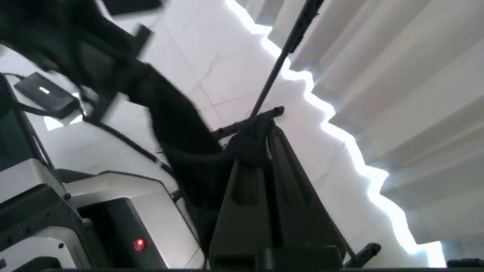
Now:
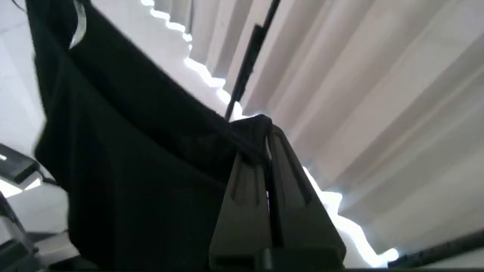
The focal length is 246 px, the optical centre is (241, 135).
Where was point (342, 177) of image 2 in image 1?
[394, 153]
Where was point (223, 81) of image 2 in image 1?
[269, 28]
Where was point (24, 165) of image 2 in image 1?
[66, 101]
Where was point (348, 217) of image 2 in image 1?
[391, 199]
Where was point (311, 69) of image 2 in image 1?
[385, 22]
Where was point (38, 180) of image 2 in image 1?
[78, 117]
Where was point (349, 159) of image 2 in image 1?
[408, 135]
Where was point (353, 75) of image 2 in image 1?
[442, 33]
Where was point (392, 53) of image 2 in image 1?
out of view
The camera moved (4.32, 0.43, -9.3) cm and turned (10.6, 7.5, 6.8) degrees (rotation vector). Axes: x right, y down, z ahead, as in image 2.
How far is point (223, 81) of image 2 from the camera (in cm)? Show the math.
Same point in image 1: (269, 28)
Lens distortion: small
Without the rotation = (269, 28) rotated by (-10.6, -7.5, -6.8) degrees = (227, 78)
Disparity in x = 227 - 223 = 4 px, too small to triangulate
Depth by eye ~ 161.4 cm
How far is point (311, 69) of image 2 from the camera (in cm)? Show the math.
Same point in image 1: (385, 22)
Lens distortion: small
Without the rotation = (385, 22) rotated by (-10.6, -7.5, -6.8) degrees = (327, 66)
Disparity in x = 327 - 311 = 16 px
Pixels from centre = 327 - 241 = 86 px
Depth = (focal length * move right - pixels from centre * move ahead) / disparity = (246 * 4.32 - 86 * (-9.3)) / 16 = (1062.72 - (-799.8)) / 16 = 1862.52 / 16 = 116.4 cm
